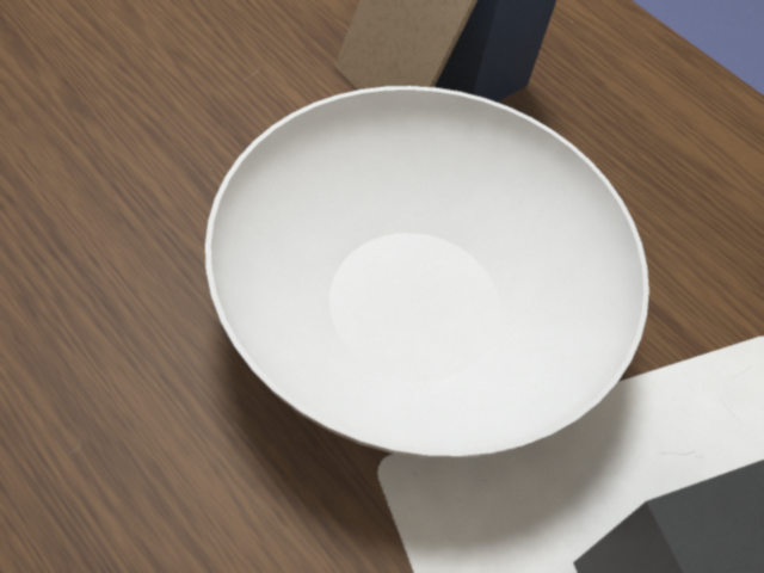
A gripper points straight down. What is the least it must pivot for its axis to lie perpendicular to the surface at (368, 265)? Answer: 0°.
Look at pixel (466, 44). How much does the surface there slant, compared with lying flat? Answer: 90°.
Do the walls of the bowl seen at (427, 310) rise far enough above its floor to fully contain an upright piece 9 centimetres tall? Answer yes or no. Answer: No.
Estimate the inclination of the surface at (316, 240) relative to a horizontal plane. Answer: 32°.
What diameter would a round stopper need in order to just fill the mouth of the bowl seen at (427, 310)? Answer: 20 centimetres.
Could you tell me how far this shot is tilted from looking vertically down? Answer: 33°.
